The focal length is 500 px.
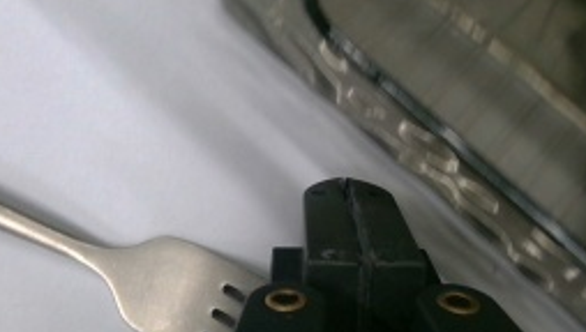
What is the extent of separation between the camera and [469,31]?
0.13m

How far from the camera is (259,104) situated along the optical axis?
4.79 inches

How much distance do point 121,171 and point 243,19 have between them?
0.153ft

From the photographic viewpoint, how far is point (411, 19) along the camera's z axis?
0.13 m

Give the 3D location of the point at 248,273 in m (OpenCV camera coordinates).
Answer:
(-0.010, 0.024, 0.112)

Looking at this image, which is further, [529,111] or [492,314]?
[529,111]

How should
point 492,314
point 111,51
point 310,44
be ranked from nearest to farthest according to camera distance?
point 492,314, point 310,44, point 111,51

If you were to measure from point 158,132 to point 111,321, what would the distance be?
0.146ft

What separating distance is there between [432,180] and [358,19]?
0.04 m

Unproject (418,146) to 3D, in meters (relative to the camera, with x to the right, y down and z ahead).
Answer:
(0.028, -0.004, 0.110)

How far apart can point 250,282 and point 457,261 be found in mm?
48

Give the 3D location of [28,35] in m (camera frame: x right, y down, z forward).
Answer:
(-0.065, -0.032, 0.124)

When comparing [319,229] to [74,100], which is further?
[74,100]

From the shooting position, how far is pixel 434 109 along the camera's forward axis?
123 mm

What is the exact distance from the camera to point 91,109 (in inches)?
4.75

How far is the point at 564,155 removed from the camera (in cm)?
12.0

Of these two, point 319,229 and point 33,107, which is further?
point 33,107

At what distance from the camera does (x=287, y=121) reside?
0.12 metres

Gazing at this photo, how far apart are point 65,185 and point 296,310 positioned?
0.07 m

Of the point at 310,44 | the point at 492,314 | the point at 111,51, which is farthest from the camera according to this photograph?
the point at 111,51

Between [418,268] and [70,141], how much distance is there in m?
0.09

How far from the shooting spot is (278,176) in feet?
0.39

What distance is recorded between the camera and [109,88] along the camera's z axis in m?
0.12
